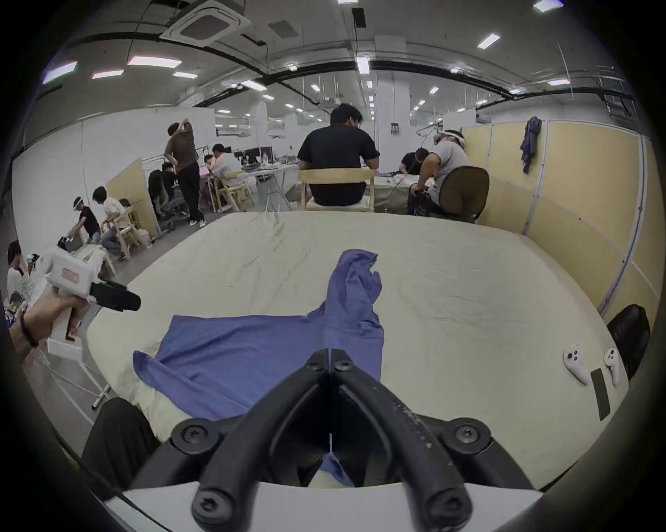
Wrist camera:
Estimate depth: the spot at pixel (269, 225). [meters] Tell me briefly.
Along the camera's viewing axis, the spot at pixel (269, 225) is 0.932 meters out.

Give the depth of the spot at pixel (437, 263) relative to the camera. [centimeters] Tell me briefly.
Relative to the camera, the spot at pixel (437, 263) sits at a depth of 59.9 centimeters.

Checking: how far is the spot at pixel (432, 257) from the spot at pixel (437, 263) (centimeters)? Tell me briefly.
The spot at pixel (432, 257) and the spot at pixel (437, 263) are 4.0 centimeters apart.

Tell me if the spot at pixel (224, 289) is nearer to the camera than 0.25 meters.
No.

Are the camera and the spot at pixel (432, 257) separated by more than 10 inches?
Yes.

